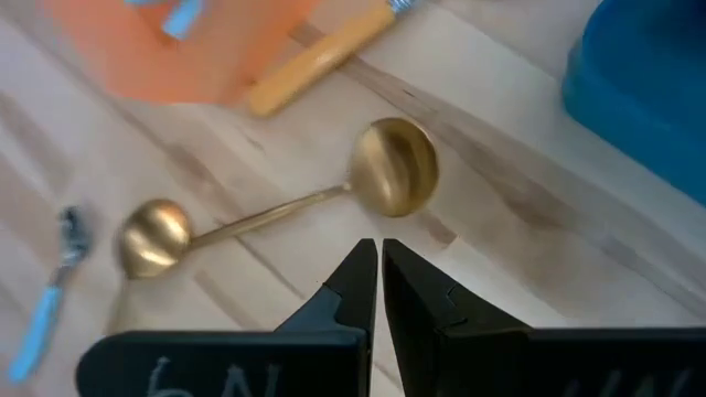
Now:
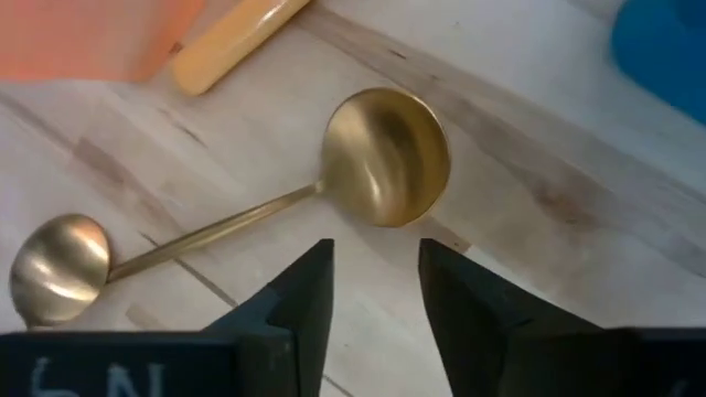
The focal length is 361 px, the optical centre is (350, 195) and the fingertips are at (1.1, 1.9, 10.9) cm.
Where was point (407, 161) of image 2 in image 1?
[410, 170]
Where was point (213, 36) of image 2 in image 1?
[280, 77]
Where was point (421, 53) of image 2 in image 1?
[426, 93]
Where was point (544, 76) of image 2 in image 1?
[514, 115]
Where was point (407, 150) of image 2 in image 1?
[410, 162]
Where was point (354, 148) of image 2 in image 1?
[374, 160]
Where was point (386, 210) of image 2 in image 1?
[394, 205]
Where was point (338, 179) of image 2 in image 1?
[361, 181]
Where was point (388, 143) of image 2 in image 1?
[398, 158]
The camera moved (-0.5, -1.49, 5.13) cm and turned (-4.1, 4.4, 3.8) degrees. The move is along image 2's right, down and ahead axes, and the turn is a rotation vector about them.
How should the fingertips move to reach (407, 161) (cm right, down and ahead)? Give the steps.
In image 1: (410, 170)
Lens distortion: small
With the camera's turn undone = (410, 170) rotated by (4.1, -4.4, -3.8) degrees = (380, 141)
Parallax in x = 380 - 407 = -27 px
Pixels from centre = 380 - 350 = 30 px
Depth = (focal length * move right - pixels from centre * move ahead) / parallax = (361 * (-0.5) - 30 * 5.13) / (-27) = (-180.5 - 153.9) / (-27) = -334.4 / (-27) = 12.4 cm
Right of the camera = (x - centre x) * depth / focal length = (407 - 350) * 12.4 / 361 = 2.0 cm
Down from the camera = (y - centre y) * depth / focal length = (161 - 195) * 12.4 / 361 = -1.2 cm
Offset = (right, down, depth) - fingertips = (2.0, -1.2, 12.4) - (1.1, 1.9, 10.9) = (0.9, -3.1, 1.5) cm
Would closing now pinch that exact spot? no
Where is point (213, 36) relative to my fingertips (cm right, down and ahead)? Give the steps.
In image 1: (280, 77)
Lens distortion: small
With the camera's turn undone = (280, 77) rotated by (4.1, -4.4, -3.8) degrees = (240, 51)
Parallax in x = 240 - 213 = 27 px
Pixels from centre = 240 - 350 = -110 px
Depth = (focal length * move right - pixels from centre * move ahead) / parallax = (361 * (-0.5) - (-110) * 5.13) / 27 = (-180.5 - (-564.3)) / 27 = 383.8 / 27 = 14.2 cm
Right of the camera = (x - centre x) * depth / focal length = (213 - 350) * 14.2 / 361 = -5.4 cm
Down from the camera = (y - centre y) * depth / focal length = (36 - 195) * 14.2 / 361 = -6.3 cm
Offset = (right, down, depth) - fingertips = (-5.4, -6.3, 14.2) - (1.1, 1.9, 10.9) = (-6.5, -8.2, 3.3) cm
Would closing now pinch that exact spot? no
